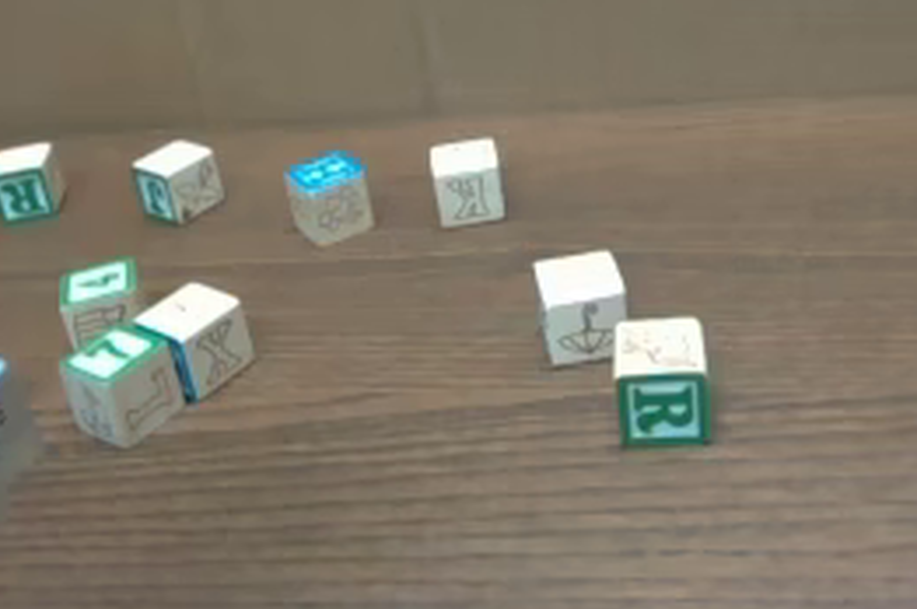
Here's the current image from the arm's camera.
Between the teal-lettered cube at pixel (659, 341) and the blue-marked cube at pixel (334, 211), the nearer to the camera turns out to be the teal-lettered cube.
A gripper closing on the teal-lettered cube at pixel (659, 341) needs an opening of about 1 inch.
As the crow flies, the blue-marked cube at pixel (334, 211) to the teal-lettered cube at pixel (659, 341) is 8 inches.
